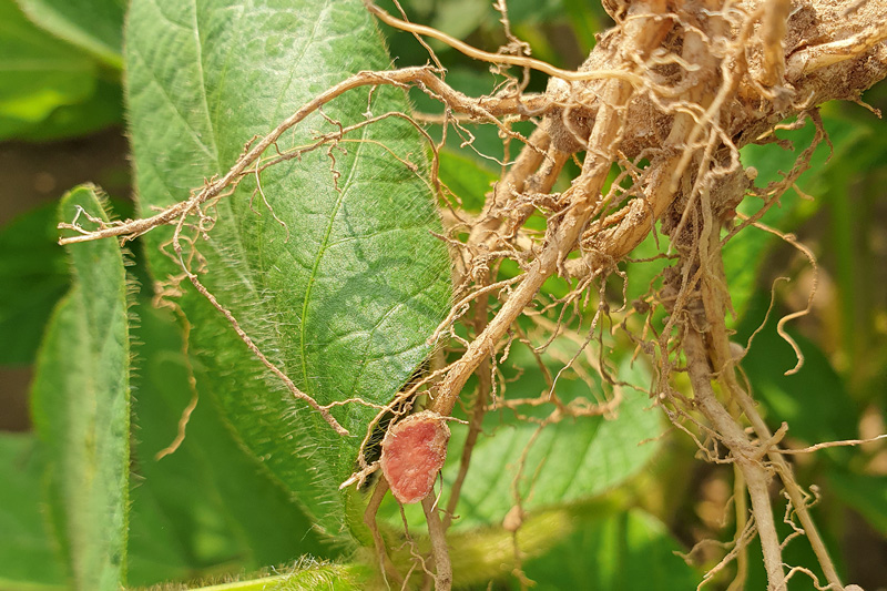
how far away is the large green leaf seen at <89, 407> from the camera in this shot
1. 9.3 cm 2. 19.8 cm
1
